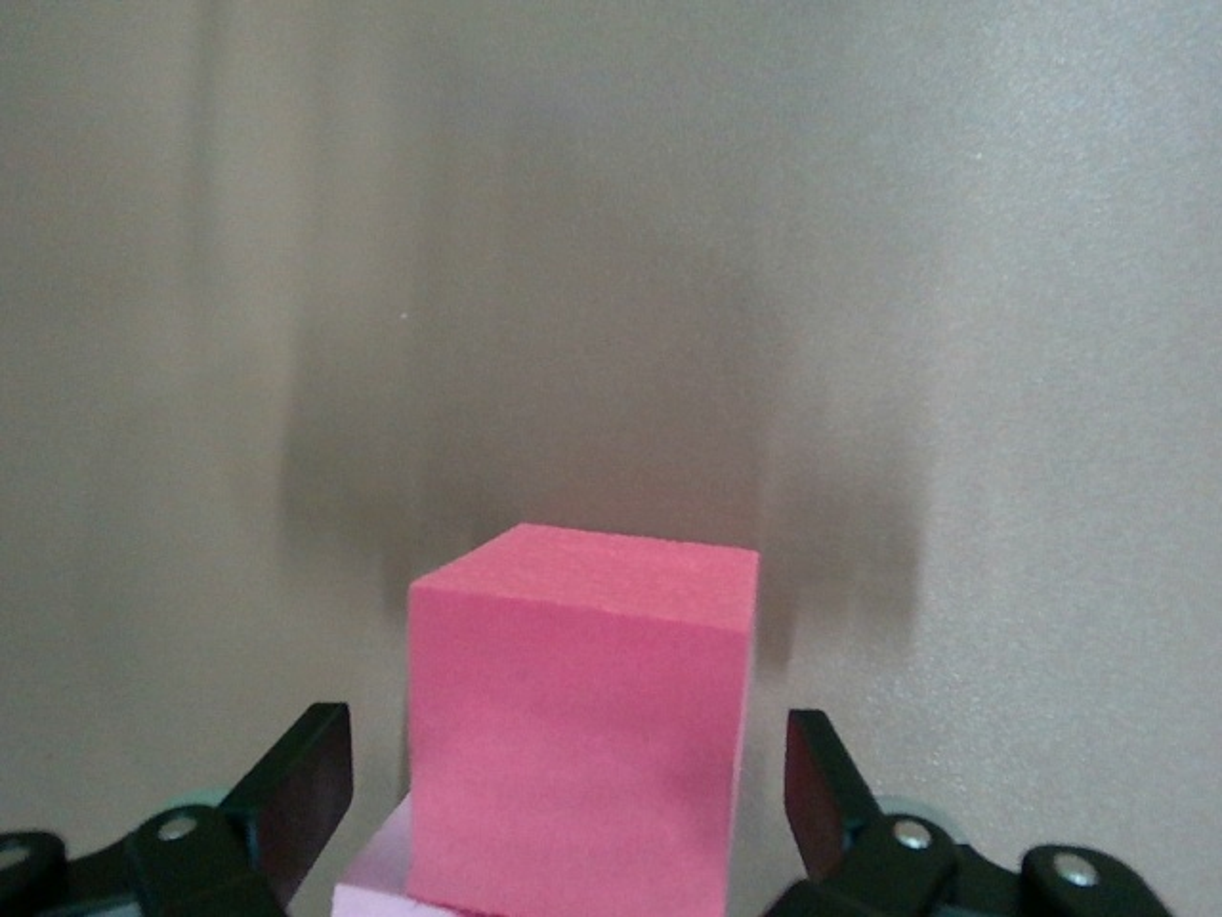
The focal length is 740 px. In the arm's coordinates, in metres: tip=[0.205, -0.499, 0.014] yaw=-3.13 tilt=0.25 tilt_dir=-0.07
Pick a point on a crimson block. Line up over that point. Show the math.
Crimson block: at (575, 719)
Spot straight below the gripper: (570, 746)
Error right in the image: about 0.014 m
Error up in the image: about 0.025 m
Image right, in the arm's axes = (cos(yaw), sin(yaw)) = (cos(-3.13), sin(-3.13)) = (-1.000, -0.012)
Image up, in the arm's axes = (-sin(yaw), cos(yaw)) = (0.012, -1.000)
Move = error right * image right + error up * image up = 0.014 * (-1.000, -0.012) + 0.025 * (0.012, -1.000) = (-0.014, -0.025) m
Goal = tip + move = (0.205, -0.499) + (-0.014, -0.025) = (0.191, -0.524) m
Length of the move = sqrt((-0.014)^2 + (-0.025)^2) = 0.029 m
Lined up before moving (within 0.02 m)? 0.029 >= 0.02, so no
